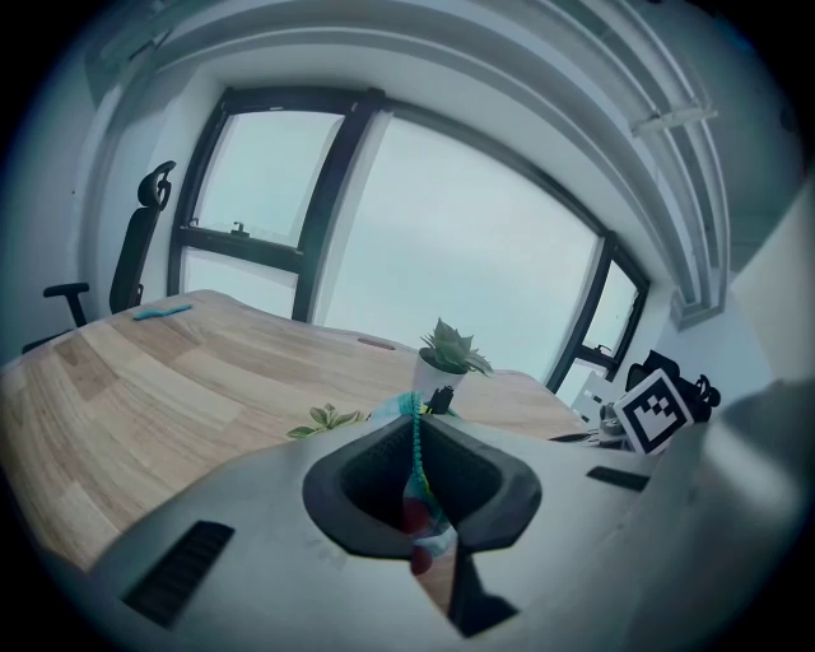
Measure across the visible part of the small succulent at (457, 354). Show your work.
Real span ≈ 14.6 cm
Opposite edges: (424, 336), (489, 371)
Span in pixels = √((489 − 424)² + (371 − 336)²) = 74 px
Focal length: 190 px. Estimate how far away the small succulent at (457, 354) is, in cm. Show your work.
Distance = focal length × real span ÷ span in pixels = 190 × 14.6 ÷ 74 = 37.5 cm
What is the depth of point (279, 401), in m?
0.259
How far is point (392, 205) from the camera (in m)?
0.817
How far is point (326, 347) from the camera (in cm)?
47.6
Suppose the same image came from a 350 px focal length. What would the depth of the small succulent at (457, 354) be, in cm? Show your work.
Distance = focal length × real span ÷ span in pixels = 350 × 14.6 ÷ 74 = 69.1 cm
